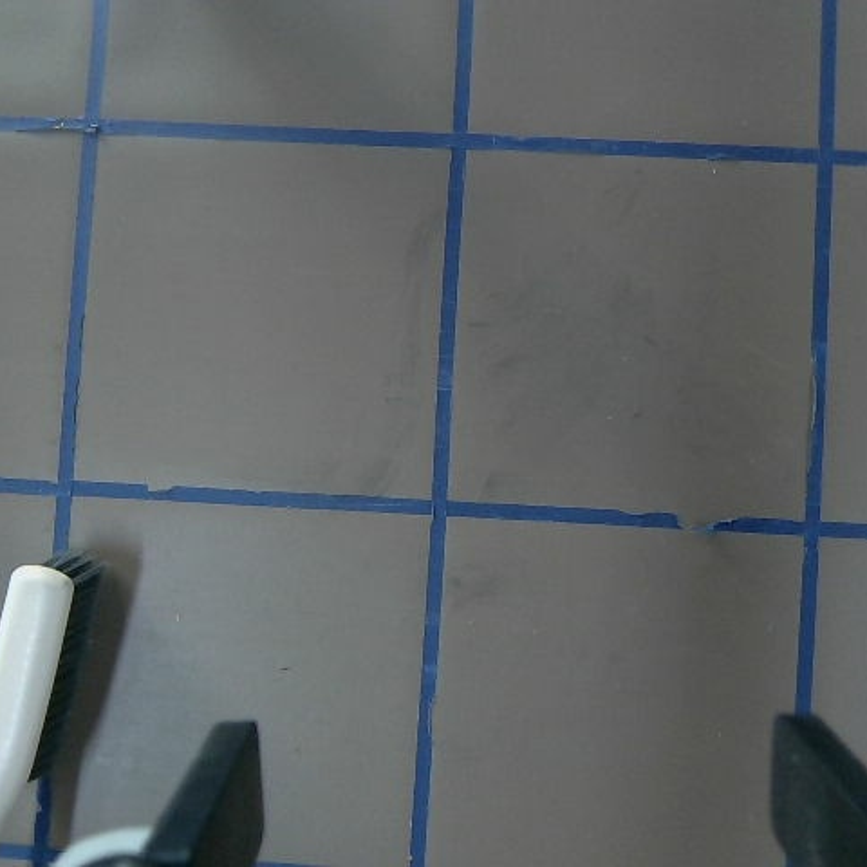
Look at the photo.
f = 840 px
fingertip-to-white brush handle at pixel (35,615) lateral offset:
Left: 25 cm.
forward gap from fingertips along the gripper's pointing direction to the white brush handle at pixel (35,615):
32 cm.
